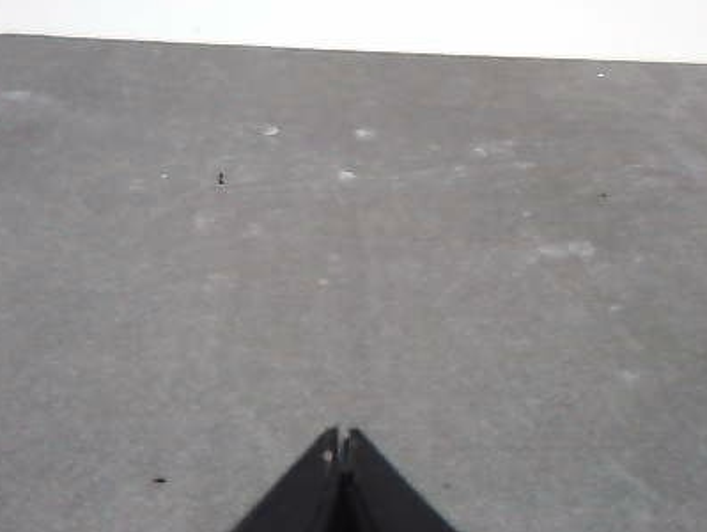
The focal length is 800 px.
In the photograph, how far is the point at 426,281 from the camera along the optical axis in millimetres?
399

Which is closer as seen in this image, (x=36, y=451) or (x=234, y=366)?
(x=36, y=451)

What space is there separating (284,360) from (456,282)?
0.348ft

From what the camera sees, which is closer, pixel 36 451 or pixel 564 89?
pixel 36 451

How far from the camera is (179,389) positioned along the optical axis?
1.041 ft

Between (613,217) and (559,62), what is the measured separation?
290 millimetres

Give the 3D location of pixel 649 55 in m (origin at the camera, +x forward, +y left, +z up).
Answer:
(0.735, -0.265, 0.188)

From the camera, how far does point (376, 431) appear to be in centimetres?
30.4

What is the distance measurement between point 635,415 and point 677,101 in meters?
0.404

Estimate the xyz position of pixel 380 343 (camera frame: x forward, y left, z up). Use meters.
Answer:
(0.353, -0.012, -0.034)

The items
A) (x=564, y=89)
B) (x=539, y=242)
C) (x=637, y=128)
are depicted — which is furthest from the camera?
(x=564, y=89)

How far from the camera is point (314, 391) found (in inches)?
12.66

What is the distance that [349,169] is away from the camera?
505mm

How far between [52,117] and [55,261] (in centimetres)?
19.2

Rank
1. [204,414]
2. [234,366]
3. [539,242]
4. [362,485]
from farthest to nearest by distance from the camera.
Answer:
[539,242] → [234,366] → [204,414] → [362,485]

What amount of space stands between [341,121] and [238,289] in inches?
8.95

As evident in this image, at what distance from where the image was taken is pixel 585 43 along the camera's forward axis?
2.377 ft

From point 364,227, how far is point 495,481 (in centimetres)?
18.9

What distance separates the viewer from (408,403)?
319 mm

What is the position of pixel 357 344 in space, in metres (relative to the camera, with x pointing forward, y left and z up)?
(0.350, -0.002, -0.035)

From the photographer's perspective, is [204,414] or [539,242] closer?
[204,414]

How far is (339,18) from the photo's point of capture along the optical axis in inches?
27.56

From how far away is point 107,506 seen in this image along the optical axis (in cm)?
26.5
